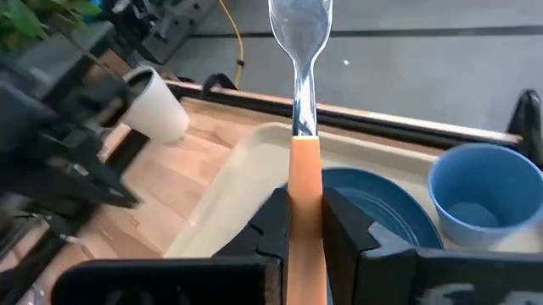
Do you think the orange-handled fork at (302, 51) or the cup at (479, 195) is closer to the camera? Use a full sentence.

Of the orange-handled fork at (302, 51) and the cup at (479, 195), the shallower in depth is the orange-handled fork.

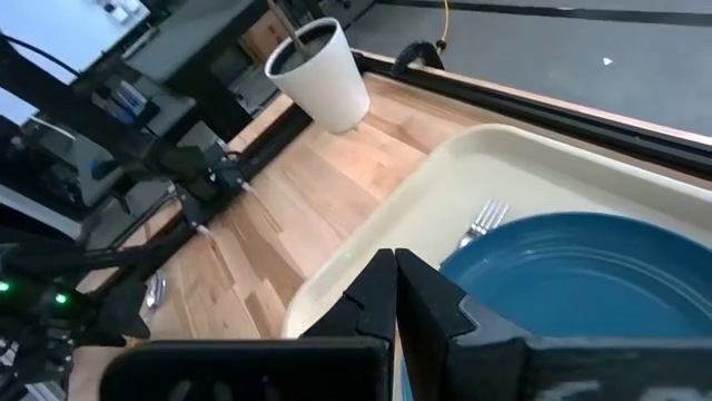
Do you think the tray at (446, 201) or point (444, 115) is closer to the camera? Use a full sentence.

Of the tray at (446, 201) and point (444, 115), the shallower in depth is the tray at (446, 201).

